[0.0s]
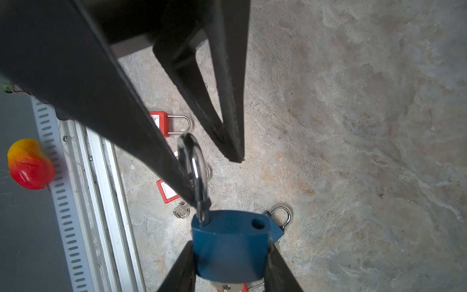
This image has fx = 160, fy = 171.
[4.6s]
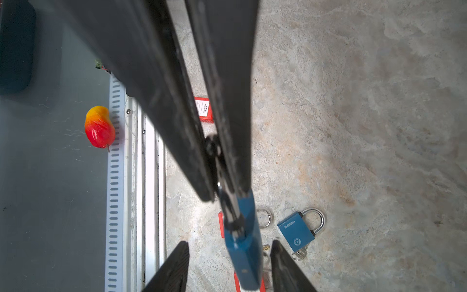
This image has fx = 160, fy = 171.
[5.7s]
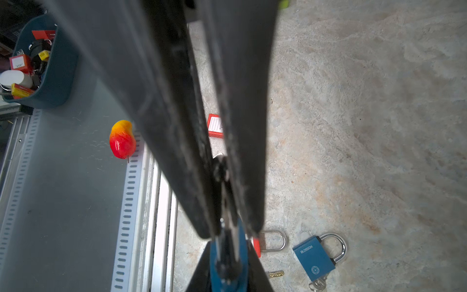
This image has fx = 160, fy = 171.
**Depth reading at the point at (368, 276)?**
approx. 22.9 cm

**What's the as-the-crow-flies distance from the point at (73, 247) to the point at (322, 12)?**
approx. 69.8 cm

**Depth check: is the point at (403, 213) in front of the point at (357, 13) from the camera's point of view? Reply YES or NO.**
YES

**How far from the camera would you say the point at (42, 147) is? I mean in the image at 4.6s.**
approx. 38.8 cm

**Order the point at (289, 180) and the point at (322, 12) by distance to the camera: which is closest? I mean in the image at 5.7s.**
the point at (289, 180)

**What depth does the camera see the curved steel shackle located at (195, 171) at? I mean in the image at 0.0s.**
approx. 6.6 cm

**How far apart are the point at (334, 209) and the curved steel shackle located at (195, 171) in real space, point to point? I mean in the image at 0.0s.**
approx. 30.0 cm

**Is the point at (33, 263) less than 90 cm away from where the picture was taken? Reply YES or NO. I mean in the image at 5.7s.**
YES

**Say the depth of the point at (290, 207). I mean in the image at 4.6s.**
approx. 27.7 cm

